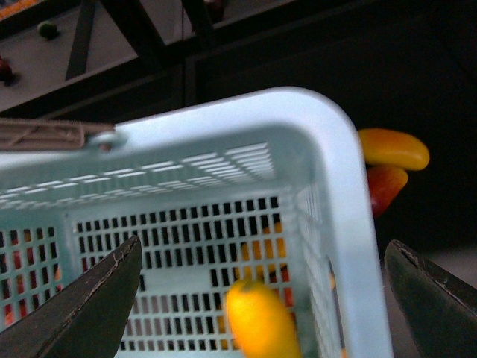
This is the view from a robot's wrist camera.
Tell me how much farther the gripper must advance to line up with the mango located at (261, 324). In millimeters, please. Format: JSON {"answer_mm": 107}
